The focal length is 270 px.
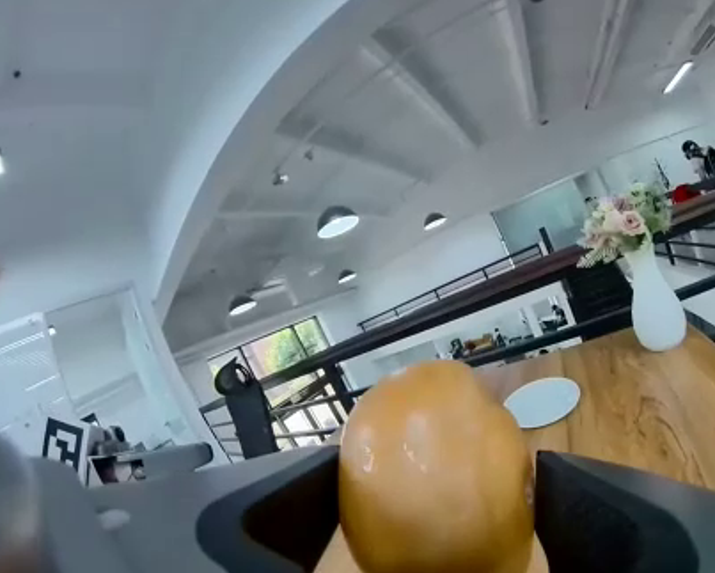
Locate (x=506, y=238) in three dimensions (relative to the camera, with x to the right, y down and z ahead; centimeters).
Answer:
(372.0, -133.6, 615.6)

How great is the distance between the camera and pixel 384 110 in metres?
3.827

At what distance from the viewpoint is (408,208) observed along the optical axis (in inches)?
277.81

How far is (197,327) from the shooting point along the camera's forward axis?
5793 millimetres

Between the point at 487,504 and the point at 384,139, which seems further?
the point at 384,139

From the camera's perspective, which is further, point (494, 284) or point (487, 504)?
point (494, 284)

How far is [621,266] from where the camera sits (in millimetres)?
3470

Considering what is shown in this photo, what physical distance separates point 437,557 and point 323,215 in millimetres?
3440

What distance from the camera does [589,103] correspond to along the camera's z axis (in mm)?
3640

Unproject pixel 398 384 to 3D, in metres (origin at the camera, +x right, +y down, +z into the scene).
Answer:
(0.013, 0.032, 0.085)

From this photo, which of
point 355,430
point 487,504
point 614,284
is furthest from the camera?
point 614,284

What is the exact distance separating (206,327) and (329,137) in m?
4.589

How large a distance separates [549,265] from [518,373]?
318 mm

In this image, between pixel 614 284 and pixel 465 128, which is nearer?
pixel 614 284

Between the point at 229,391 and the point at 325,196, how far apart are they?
470.1 cm

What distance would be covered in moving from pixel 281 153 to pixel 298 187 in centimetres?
106.6

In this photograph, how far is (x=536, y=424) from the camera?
1.105 ft

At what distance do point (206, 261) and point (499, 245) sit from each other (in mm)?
6692

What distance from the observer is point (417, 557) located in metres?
0.053

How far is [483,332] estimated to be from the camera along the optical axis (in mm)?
6190

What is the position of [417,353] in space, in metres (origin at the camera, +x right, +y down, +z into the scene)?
(1.741, 2.002, 7.675)

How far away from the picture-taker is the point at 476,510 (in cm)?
5.2

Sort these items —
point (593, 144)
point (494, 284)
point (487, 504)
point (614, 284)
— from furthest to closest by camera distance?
point (593, 144), point (614, 284), point (494, 284), point (487, 504)
